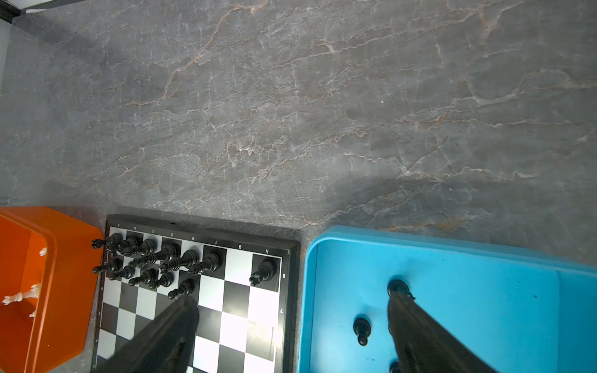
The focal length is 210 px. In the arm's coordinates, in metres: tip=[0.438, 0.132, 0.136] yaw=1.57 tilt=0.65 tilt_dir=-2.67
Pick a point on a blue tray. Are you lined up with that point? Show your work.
Blue tray: pixel (513, 299)
Where the gripper would land if lowered vertically: (329, 251)
Gap right in the picture: about 0.142 m
Gap up in the picture: about -0.027 m
Picture right, in the arm's axes = (cos(yaw), sin(yaw)) = (cos(1.57), sin(1.57)) = (0.001, 1.000)
Picture up, in the arm's axes = (-sin(yaw), cos(yaw)) = (-1.000, 0.001)
Move = gap right * picture right + gap up * picture up = 0.142 * (0.001, 1.000) + (-0.027) * (-1.000, 0.001) = (0.027, 0.142) m
Goal = tip + move = (0.438, 0.132) + (0.027, 0.142) = (0.465, 0.274) m
Distance to move = sqrt(0.027^2 + 0.142^2) = 0.145 m
Lined up (within 0.02 m)? 0.145 >= 0.02, so no
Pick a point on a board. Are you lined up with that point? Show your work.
Board: pixel (245, 328)
Where the gripper would land if lowered vertically: (329, 251)
Gap right in the picture: about -0.085 m
Gap up in the picture: about -0.075 m
Picture right, in the arm's axes = (cos(yaw), sin(yaw)) = (cos(1.57), sin(1.57)) = (0.001, 1.000)
Picture up, in the arm's axes = (-sin(yaw), cos(yaw)) = (-1.000, 0.001)
Move = gap right * picture right + gap up * picture up = -0.085 * (0.001, 1.000) + (-0.075) * (-1.000, 0.001) = (0.075, -0.085) m
Goal = tip + move = (0.438, 0.132) + (0.075, -0.085) = (0.513, 0.047) m
Distance to move = sqrt(0.075^2 + (-0.085)^2) = 0.113 m
Lined up (within 0.02 m)? 0.113 >= 0.02, so no
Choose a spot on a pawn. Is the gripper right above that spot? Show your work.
Pawn: pixel (187, 285)
Where the gripper would land if lowered vertically: (329, 251)
Gap right in the picture: about -0.157 m
Gap up in the picture: about -0.040 m
Picture right, in the arm's axes = (cos(yaw), sin(yaw)) = (cos(1.57), sin(1.57)) = (0.001, 1.000)
Picture up, in the arm's axes = (-sin(yaw), cos(yaw)) = (-1.000, 0.001)
Move = gap right * picture right + gap up * picture up = -0.157 * (0.001, 1.000) + (-0.040) * (-1.000, 0.001) = (0.040, -0.157) m
Goal = tip + move = (0.438, 0.132) + (0.040, -0.157) = (0.478, -0.025) m
Distance to move = sqrt(0.040^2 + (-0.157)^2) = 0.162 m
Lined up (within 0.02 m)? 0.162 >= 0.02, so no
